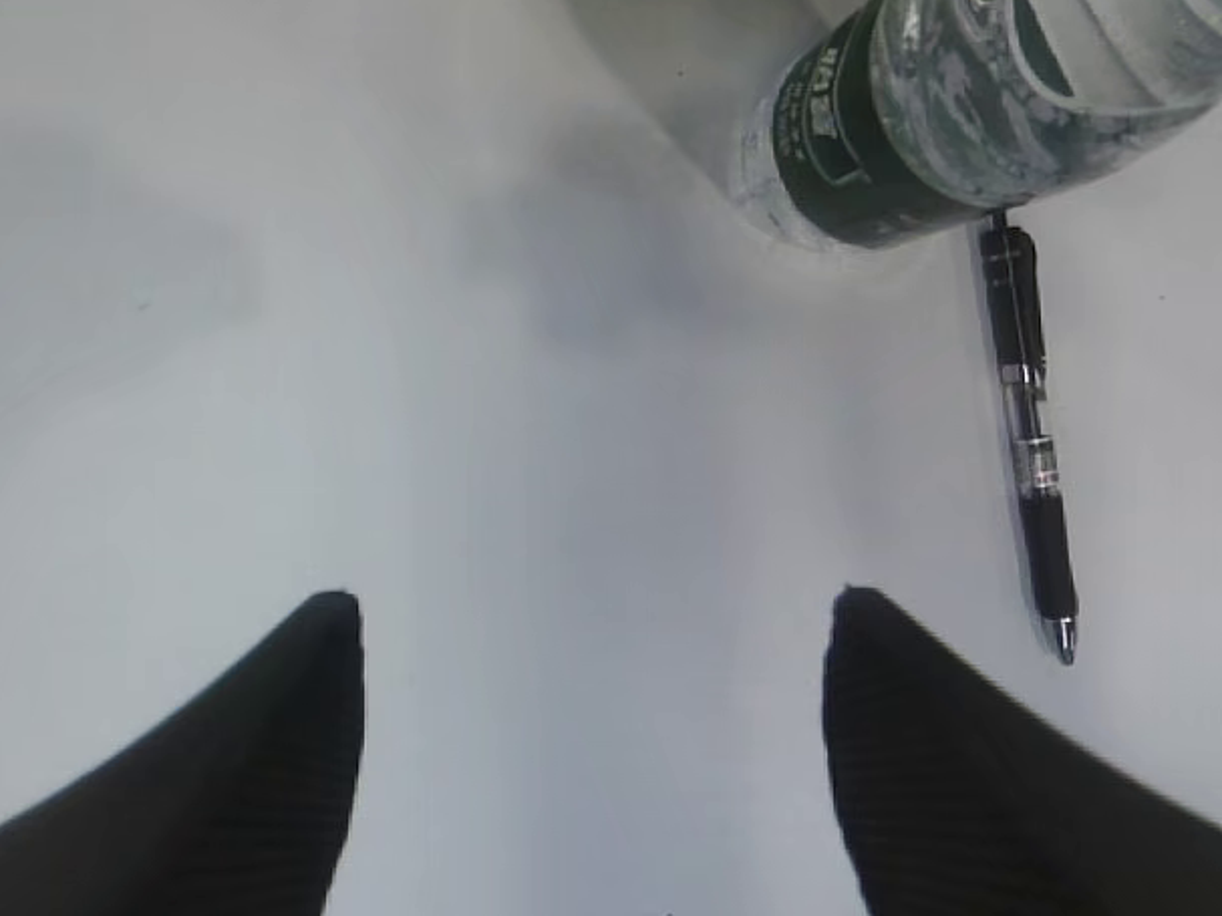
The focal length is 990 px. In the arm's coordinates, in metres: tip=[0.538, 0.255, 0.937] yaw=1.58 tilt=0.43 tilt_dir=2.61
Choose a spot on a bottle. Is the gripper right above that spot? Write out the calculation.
Bottle: pixel (1001, 79)
Going straight down, the gripper lands at: (459, 509)
Error right in the image ≈ 0.089 m
Error up in the image ≈ 0.091 m
Image right, in the arm's axes = (cos(yaw), sin(yaw)) = (cos(1.58), sin(1.58)) = (-0.009, 1.000)
Image up, in the arm's axes = (-sin(yaw), cos(yaw)) = (-1.000, -0.009)
Move = error right × image right + error up × image up = 0.089 × (-0.009, 1.000) + 0.091 × (-1.000, -0.009) = (-0.092, 0.088) m
Target = tip + move = (0.538, 0.255) + (-0.092, 0.088) = (0.446, 0.343) m
Distance to move = √((-0.092)² + 0.088²) = 0.127 m
Lined up (within 0.02 m)? 0.127 ≥ 0.02, so no
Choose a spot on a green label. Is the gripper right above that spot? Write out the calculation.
Green label: pixel (844, 176)
Going straight down, the gripper lands at: (459, 509)
Error right in the image ≈ 0.088 m
Error up in the image ≈ 0.085 m
Image right, in the arm's axes = (cos(yaw), sin(yaw)) = (cos(1.58), sin(1.58)) = (-0.009, 1.000)
Image up, in the arm's axes = (-sin(yaw), cos(yaw)) = (-1.000, -0.009)
Move = error right × image right + error up × image up = 0.088 × (-0.009, 1.000) + 0.085 × (-1.000, -0.009) = (-0.086, 0.087) m
Target = tip + move = (0.538, 0.255) + (-0.086, 0.087) = (0.452, 0.342) m
Distance to move = √((-0.086)² + 0.087²) = 0.122 m
Lined up (within 0.02 m)? 0.122 ≥ 0.02, so no
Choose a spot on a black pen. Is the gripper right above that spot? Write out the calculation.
Black pen: pixel (1009, 256)
Going straight down, the gripper lands at: (459, 509)
Error right in the image ≈ 0.169 m
Error up in the image ≈ 0.074 m
Image right, in the arm's axes = (cos(yaw), sin(yaw)) = (cos(1.58), sin(1.58)) = (-0.009, 1.000)
Image up, in the arm's axes = (-sin(yaw), cos(yaw)) = (-1.000, -0.009)
Move = error right × image right + error up × image up = 0.169 × (-0.009, 1.000) + 0.074 × (-1.000, -0.009) = (-0.076, 0.168) m
Target = tip + move = (0.538, 0.255) + (-0.076, 0.168) = (0.462, 0.423) m
Distance to move = √((-0.076)² + 0.168²) = 0.184 m
Lined up (within 0.02 m)? 0.184 ≥ 0.02, so no
